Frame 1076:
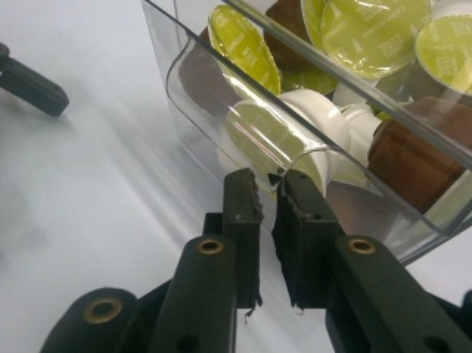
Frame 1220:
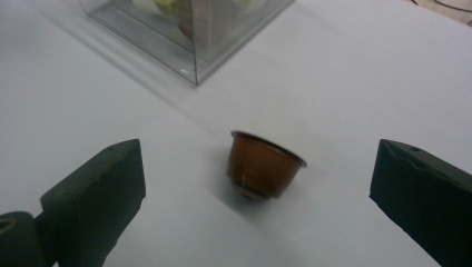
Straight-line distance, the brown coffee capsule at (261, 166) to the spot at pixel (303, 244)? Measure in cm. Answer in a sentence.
I'd say 6.5 centimeters.

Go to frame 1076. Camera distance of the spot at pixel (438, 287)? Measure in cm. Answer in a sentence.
The depth is 17.3 centimeters.

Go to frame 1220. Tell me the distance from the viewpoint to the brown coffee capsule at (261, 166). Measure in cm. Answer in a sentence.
The camera is 14.1 centimeters from the brown coffee capsule at (261, 166).

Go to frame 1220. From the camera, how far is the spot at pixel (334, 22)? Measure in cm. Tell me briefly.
Around 28.2 centimeters.

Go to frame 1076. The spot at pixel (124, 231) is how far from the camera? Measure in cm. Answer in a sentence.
Its depth is about 18.9 centimeters.

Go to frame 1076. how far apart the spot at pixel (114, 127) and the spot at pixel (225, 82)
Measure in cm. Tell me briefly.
approx 13.3 centimeters

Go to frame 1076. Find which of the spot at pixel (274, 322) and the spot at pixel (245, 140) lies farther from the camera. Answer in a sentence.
I'd go with the spot at pixel (274, 322).

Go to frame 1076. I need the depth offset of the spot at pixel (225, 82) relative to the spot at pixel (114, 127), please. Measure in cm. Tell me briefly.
Looks like -10.3 centimeters.

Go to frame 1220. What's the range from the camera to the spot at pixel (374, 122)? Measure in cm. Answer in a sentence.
The camera is 21.4 centimeters from the spot at pixel (374, 122).

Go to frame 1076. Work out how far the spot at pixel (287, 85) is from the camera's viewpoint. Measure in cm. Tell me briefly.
About 17.0 centimeters from the camera.

